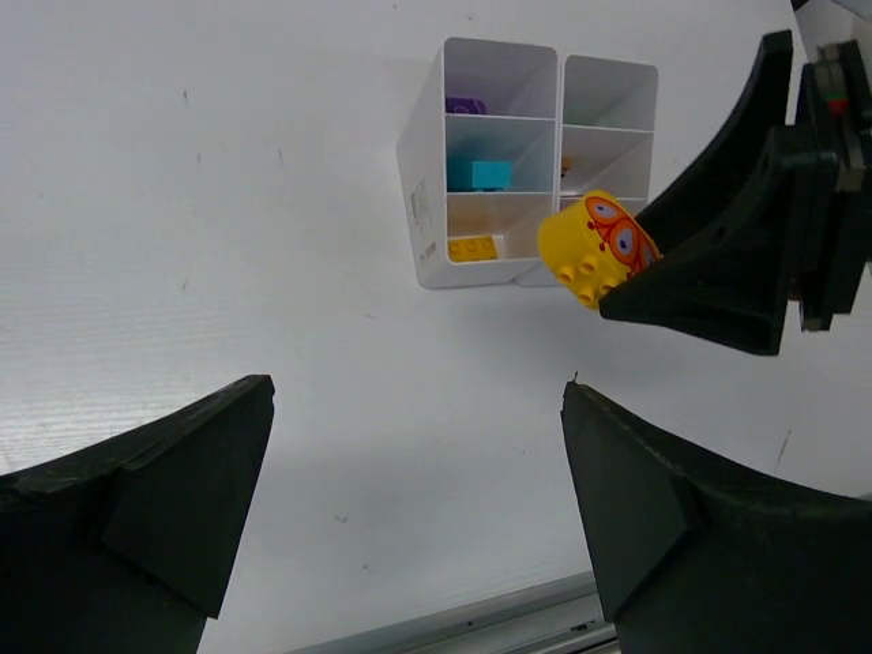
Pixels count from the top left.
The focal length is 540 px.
width (the held lego at (597, 245)) = 0.05 metres
the held lego at (597, 245) to the container at (423, 205) straight line = 0.21 metres
